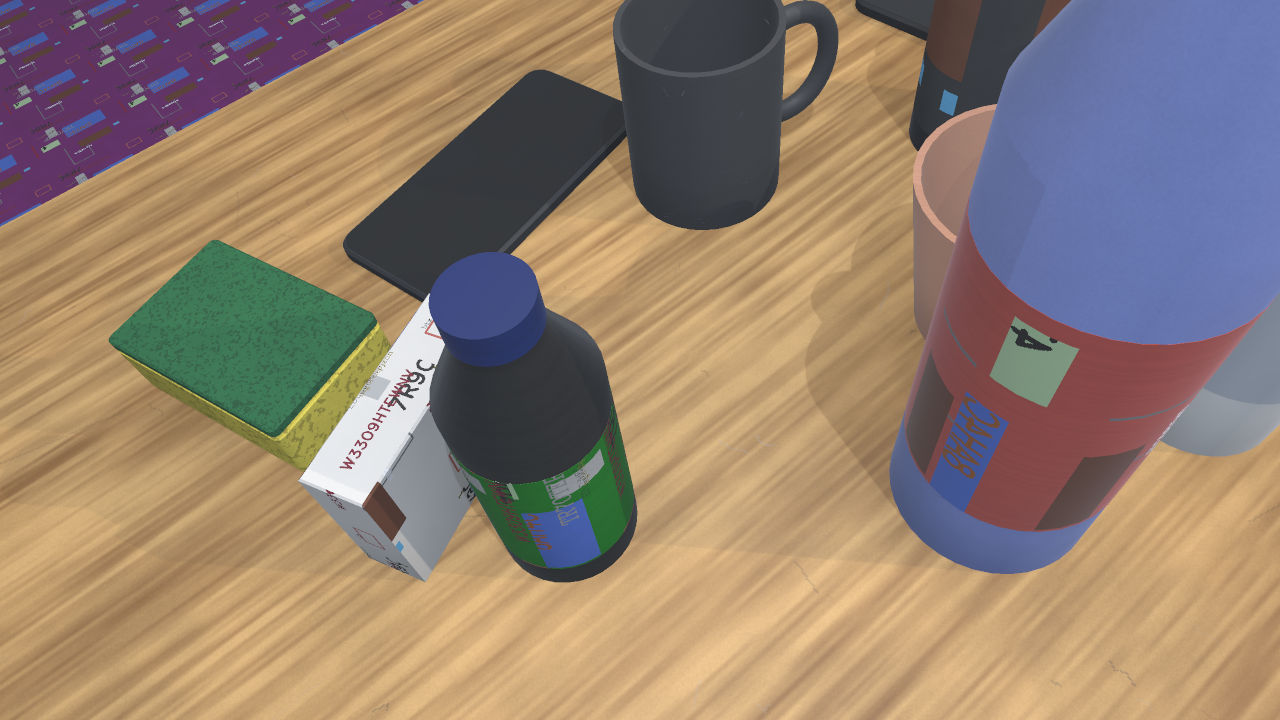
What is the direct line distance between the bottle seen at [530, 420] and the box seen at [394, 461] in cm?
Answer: It's about 7.1cm.
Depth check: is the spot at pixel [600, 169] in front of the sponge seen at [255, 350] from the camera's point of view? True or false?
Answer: False.
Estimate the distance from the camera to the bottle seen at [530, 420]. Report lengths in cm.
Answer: Around 25.5cm.
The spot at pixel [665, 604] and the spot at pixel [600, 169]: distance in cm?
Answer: It comes to 23.8cm.
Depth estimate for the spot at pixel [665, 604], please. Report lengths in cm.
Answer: Close to 33.7cm.
